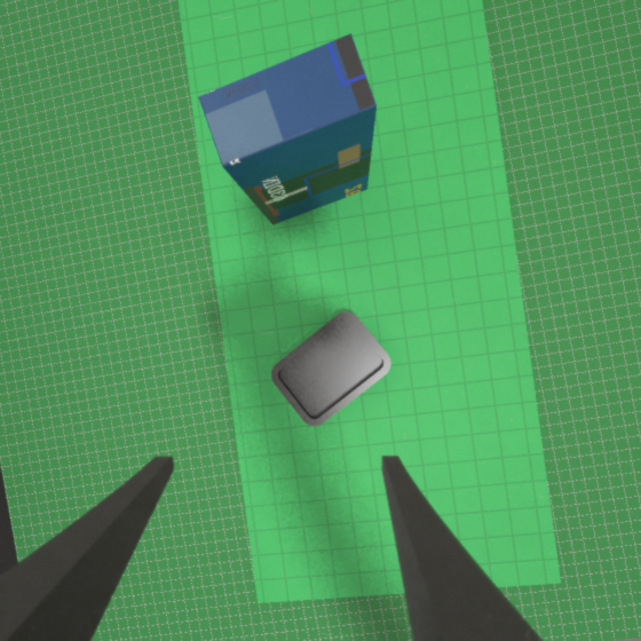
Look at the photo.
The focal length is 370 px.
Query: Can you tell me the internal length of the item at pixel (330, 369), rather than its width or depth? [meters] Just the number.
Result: 0.082
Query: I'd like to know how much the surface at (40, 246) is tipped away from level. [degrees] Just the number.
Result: 0
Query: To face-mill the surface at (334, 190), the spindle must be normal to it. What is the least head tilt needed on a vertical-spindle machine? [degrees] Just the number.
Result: 90
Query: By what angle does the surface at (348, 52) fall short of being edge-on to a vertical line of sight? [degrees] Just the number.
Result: 90
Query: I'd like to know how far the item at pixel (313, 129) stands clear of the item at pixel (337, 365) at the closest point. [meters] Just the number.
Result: 0.097
